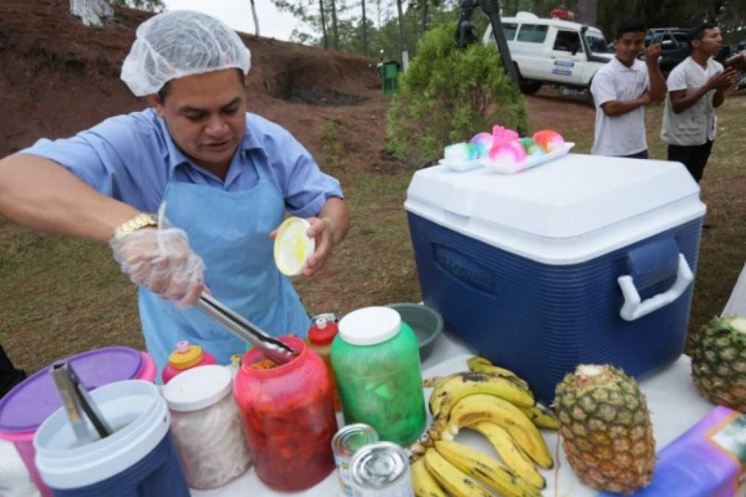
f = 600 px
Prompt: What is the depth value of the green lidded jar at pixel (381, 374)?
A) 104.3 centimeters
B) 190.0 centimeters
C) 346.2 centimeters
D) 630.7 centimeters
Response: A)

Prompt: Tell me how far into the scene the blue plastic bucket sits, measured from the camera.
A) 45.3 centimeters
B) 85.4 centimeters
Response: B)

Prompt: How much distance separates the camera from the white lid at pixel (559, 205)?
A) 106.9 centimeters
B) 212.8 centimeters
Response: A)

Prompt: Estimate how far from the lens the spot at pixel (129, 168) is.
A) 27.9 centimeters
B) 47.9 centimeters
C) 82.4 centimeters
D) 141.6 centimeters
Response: D)

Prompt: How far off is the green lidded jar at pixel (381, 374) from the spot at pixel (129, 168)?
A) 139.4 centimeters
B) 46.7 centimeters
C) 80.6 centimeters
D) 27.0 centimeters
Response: C)

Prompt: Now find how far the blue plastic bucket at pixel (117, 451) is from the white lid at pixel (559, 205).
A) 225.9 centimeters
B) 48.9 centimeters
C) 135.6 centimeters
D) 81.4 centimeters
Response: D)

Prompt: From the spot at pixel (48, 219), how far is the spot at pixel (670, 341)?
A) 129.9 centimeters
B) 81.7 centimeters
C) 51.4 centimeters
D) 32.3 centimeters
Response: A)

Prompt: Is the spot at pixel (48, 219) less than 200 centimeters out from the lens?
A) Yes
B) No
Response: A)

